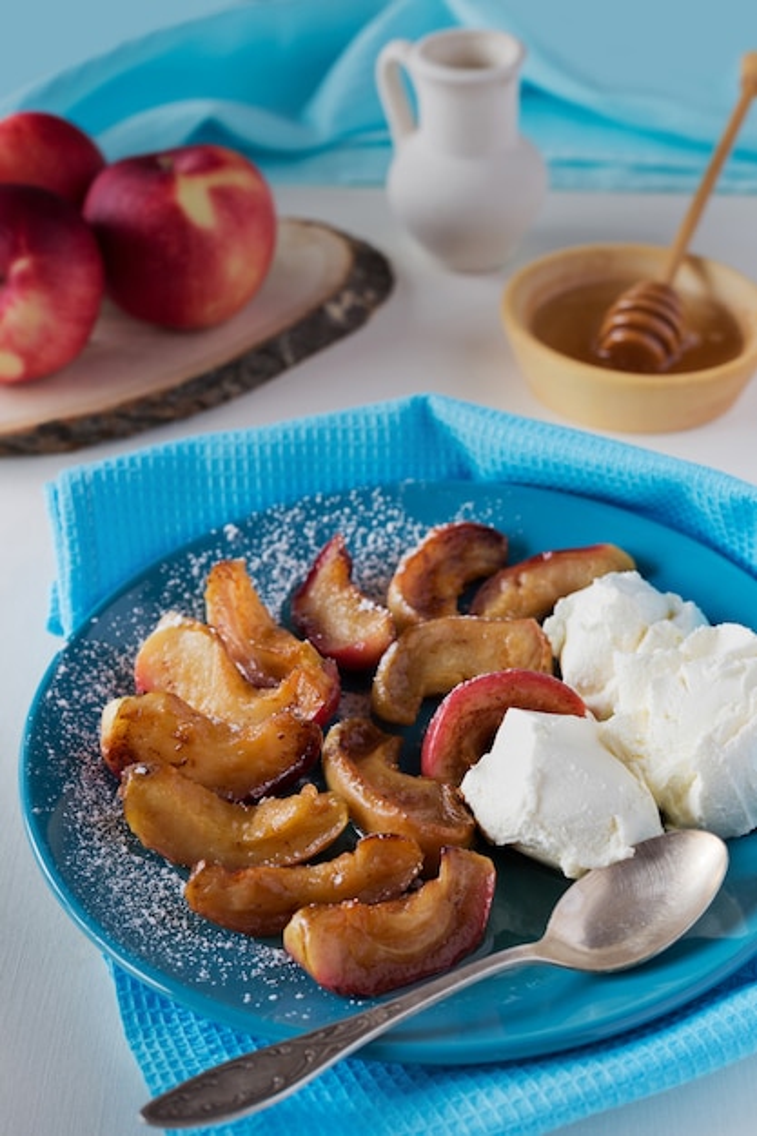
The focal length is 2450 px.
approx. length of the silver spoon (m) = 0.170
approx. length of the caramelized apple slice near [302, 884] (m) = 0.065
approx. length of the white ceramic pitcher (m) = 0.102
approx. length of the spoon handle near [309, 1053] (m) = 0.108
the red apple near [184, 233] distance from lens (m) = 0.971
breadth of the red apple near [184, 233] (m) = 0.075
